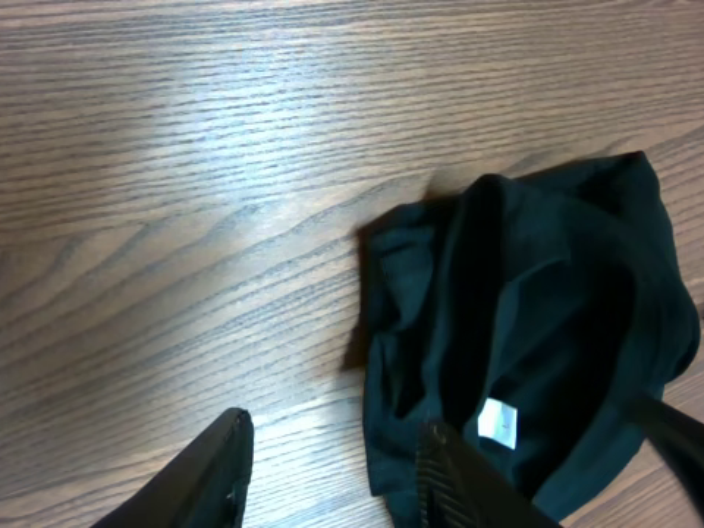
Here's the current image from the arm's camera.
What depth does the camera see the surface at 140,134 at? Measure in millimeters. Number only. 218
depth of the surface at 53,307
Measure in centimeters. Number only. 22.0
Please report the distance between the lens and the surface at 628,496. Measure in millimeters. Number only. 413
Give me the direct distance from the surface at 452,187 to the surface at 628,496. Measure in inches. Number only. 13.0
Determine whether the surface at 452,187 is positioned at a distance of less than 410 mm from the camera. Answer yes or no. Yes
